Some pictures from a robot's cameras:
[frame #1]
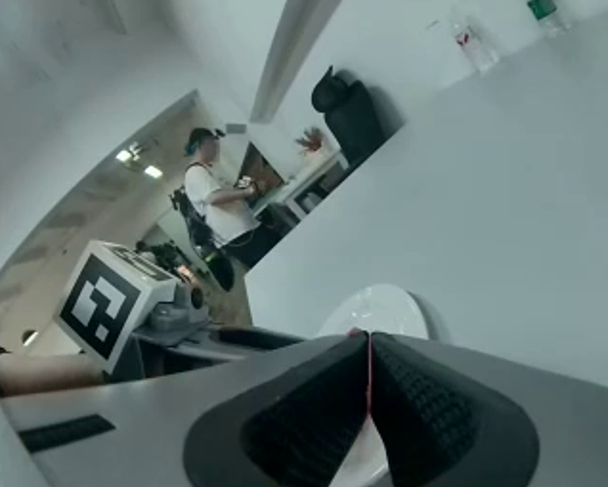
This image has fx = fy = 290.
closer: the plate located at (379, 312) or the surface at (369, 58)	the plate located at (379, 312)
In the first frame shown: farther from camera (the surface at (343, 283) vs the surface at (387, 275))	the surface at (343, 283)
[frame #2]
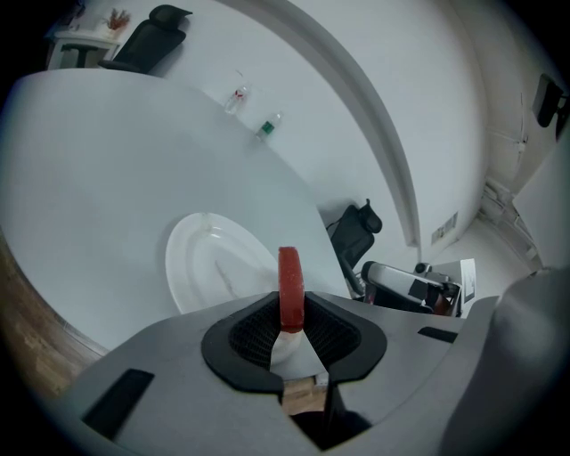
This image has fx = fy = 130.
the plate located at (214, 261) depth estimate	119 millimeters
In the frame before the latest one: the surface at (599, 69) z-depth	216 millimeters
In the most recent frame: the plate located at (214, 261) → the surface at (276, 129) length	915 millimeters
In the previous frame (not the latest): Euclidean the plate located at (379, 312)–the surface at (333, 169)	1856 millimeters
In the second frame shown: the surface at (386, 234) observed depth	1409 millimeters
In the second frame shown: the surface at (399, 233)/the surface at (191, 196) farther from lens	the surface at (399, 233)
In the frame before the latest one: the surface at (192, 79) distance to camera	2601 millimeters
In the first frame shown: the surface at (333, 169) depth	2002 millimeters
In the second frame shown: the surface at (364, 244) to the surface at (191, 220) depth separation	1011 millimeters
